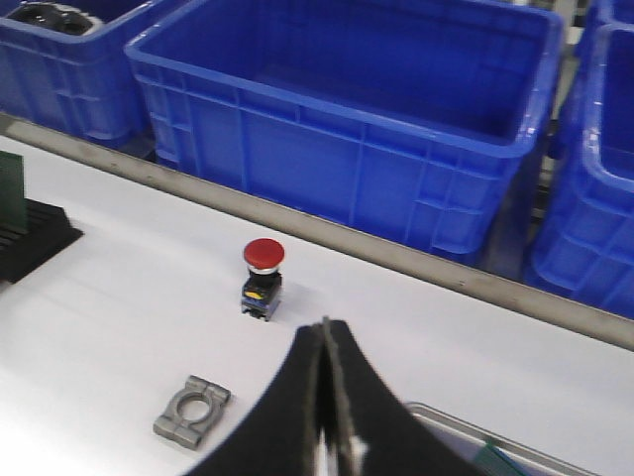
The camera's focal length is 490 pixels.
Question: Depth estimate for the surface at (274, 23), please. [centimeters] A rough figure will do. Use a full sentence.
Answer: Along the camera's viewing axis, the surface at (274, 23) is 76cm out.

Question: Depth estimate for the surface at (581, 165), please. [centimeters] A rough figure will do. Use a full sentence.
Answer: Along the camera's viewing axis, the surface at (581, 165) is 42cm out.

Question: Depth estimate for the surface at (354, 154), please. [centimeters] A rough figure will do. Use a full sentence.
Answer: Along the camera's viewing axis, the surface at (354, 154) is 48cm out.

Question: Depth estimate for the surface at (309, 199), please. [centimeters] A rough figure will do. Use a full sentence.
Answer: Along the camera's viewing axis, the surface at (309, 199) is 56cm out.

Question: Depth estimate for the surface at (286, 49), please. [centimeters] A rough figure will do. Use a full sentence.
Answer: Along the camera's viewing axis, the surface at (286, 49) is 78cm out.

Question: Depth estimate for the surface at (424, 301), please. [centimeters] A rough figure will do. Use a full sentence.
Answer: Along the camera's viewing axis, the surface at (424, 301) is 51cm out.

